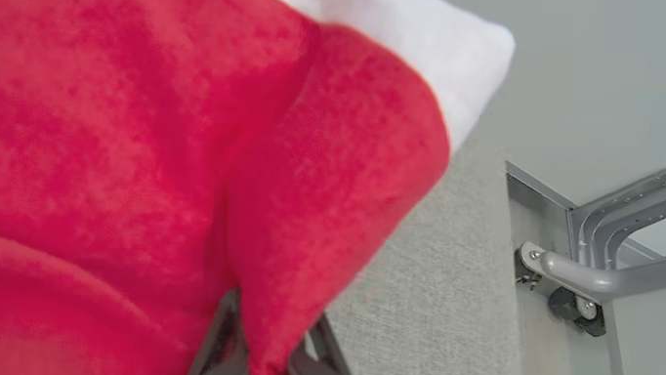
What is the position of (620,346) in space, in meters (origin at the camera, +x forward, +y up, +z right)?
(0.779, -0.246, 0.440)

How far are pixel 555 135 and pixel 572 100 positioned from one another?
70 millimetres

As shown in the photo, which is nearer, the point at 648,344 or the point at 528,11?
the point at 528,11

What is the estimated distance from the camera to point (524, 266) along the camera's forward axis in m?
0.803

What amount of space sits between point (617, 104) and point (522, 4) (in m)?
0.214

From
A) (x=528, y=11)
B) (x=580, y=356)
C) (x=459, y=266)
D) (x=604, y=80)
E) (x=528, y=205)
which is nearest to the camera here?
(x=459, y=266)

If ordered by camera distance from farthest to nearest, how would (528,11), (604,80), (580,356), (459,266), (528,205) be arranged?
1. (528,205)
2. (580,356)
3. (604,80)
4. (528,11)
5. (459,266)

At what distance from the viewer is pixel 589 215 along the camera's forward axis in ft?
2.991

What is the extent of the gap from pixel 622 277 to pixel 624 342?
102 millimetres

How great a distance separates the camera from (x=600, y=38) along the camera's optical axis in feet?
2.184

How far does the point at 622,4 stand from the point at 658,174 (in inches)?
12.55

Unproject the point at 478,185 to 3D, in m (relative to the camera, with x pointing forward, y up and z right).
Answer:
(0.256, 0.000, 0.071)

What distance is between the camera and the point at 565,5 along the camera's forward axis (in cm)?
63.9

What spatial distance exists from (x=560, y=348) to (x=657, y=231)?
0.262 metres

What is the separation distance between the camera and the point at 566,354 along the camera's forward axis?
2.767 feet

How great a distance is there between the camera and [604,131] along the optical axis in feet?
2.544

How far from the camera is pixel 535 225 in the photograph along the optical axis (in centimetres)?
96.1

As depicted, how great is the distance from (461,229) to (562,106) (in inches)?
23.39

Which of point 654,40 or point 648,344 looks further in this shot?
point 648,344

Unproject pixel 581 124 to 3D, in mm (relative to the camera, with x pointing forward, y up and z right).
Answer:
(773, 88, 355)

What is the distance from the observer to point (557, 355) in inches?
32.58

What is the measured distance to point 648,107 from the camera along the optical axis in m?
0.733
